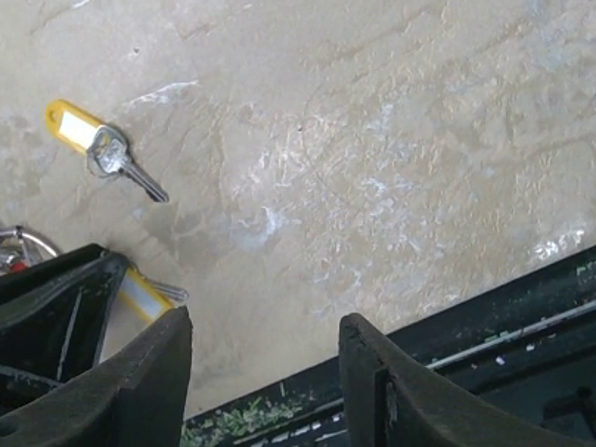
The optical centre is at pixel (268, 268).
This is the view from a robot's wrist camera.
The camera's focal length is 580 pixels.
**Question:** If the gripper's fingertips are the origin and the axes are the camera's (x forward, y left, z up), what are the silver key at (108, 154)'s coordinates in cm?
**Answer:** (17.1, 8.7, 7.9)

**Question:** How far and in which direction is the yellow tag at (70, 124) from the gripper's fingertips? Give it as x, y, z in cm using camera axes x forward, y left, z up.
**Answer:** (17.5, 11.0, 9.7)

